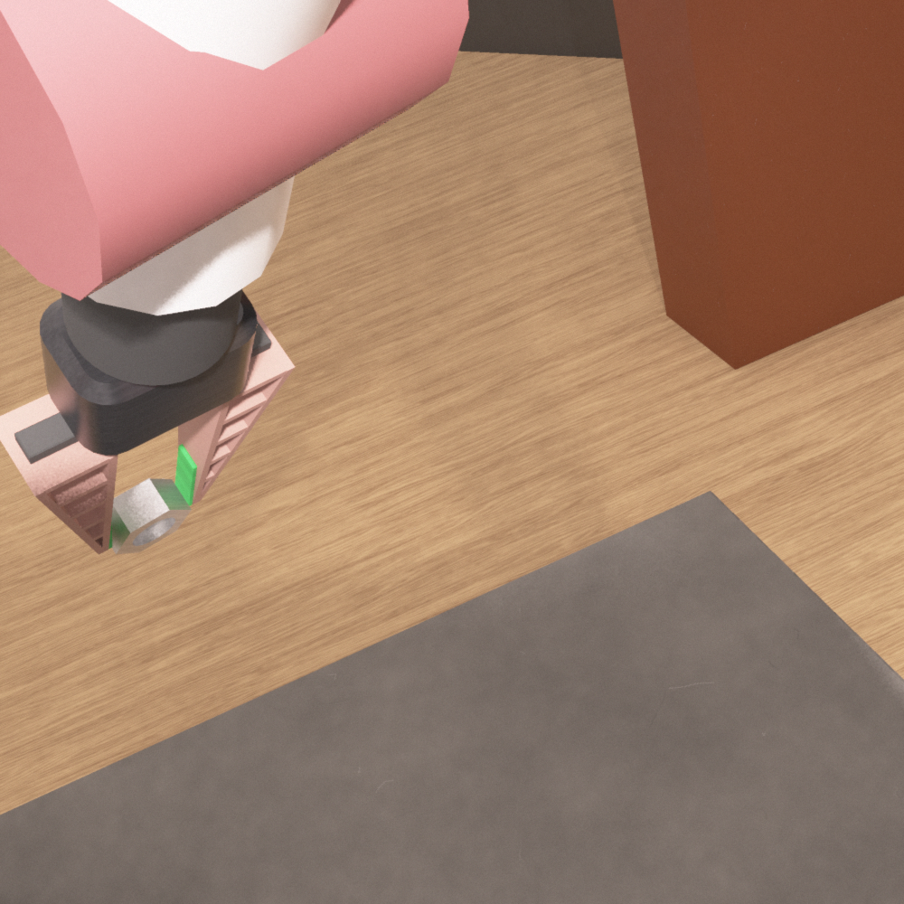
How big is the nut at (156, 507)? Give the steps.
True span ≈ 3.3 cm
Endpoints: (112, 534), (180, 493)
Span in the image = √((180 - 112)² + (534 - 493)²) = 79 px
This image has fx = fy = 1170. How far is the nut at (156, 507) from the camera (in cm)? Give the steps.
Depth = focal length × true span / span in the image = 1170 × 3.3 / 79 = 48.9 cm
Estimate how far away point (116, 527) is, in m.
0.494
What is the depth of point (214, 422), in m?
0.428
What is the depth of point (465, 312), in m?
2.367
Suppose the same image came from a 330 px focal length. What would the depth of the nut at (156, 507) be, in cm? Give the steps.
Depth = focal length × true span / span in the image = 330 × 3.3 / 79 = 13.8 cm
